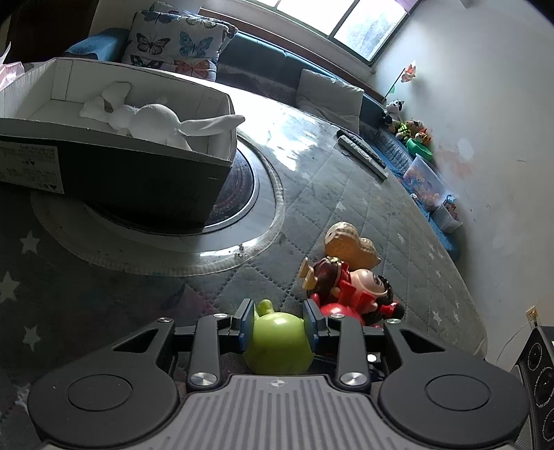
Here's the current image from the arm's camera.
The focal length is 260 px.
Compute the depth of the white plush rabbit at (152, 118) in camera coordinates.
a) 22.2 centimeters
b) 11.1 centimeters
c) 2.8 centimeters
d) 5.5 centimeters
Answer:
a
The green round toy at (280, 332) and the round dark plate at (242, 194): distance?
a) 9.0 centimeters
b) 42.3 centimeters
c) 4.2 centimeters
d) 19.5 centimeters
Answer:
d
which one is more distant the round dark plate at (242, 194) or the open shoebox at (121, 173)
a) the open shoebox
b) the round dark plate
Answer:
b
